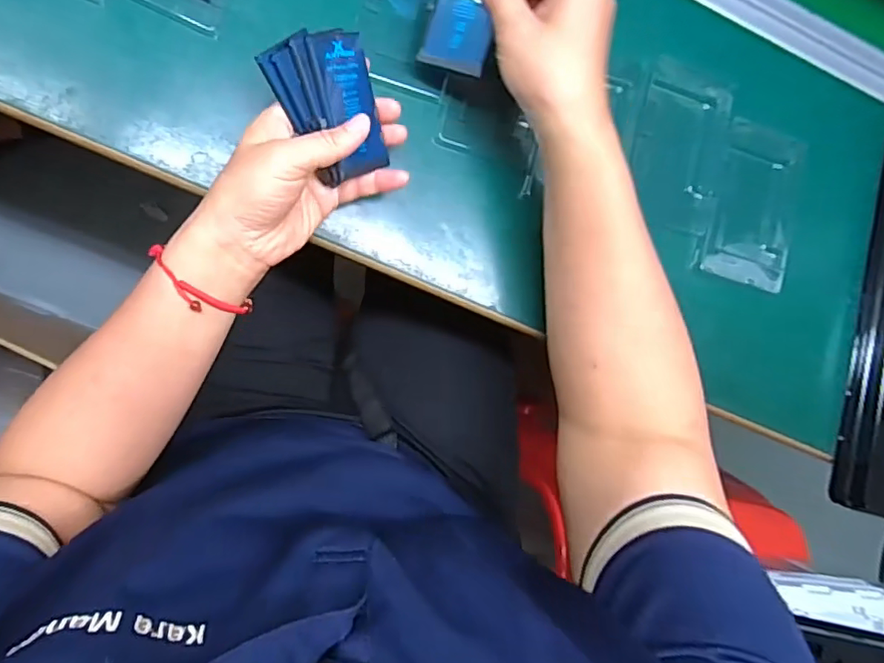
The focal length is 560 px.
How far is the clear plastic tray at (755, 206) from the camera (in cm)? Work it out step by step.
Edges: (775, 131), (737, 284)
Real size ~ 12.5 cm
Size in the image = sqrt((775 - 737)**2 + (284 - 131)**2) = 158 px
Depth = focal length * real size / size in the image = 560 * 12.5 / 158 = 44.3 cm
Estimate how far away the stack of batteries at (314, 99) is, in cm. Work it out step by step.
Edges: (298, 31), (370, 173)
Real size ~ 9.7 cm
Size in the image = sqrt((370 - 298)**2 + (173 - 31)**2) = 159 px
Depth = focal length * real size / size in the image = 560 * 9.7 / 159 = 34.2 cm
